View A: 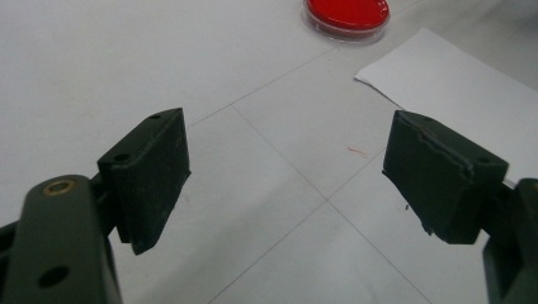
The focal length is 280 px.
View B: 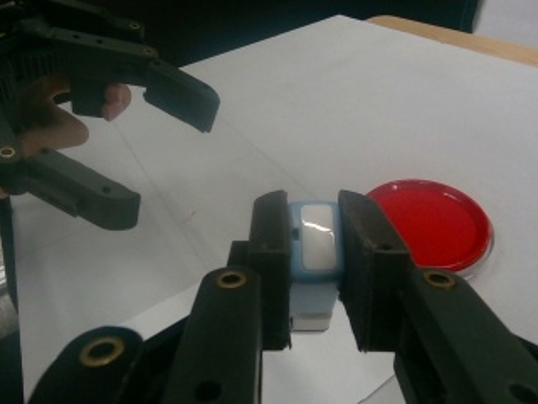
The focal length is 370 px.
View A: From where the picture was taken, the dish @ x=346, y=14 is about 242 mm away.
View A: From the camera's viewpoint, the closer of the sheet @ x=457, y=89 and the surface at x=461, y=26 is the sheet @ x=457, y=89.
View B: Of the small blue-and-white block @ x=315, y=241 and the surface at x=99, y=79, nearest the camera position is the small blue-and-white block @ x=315, y=241.
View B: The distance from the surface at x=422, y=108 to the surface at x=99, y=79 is 276 mm.
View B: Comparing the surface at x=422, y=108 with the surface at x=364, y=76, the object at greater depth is the surface at x=364, y=76.
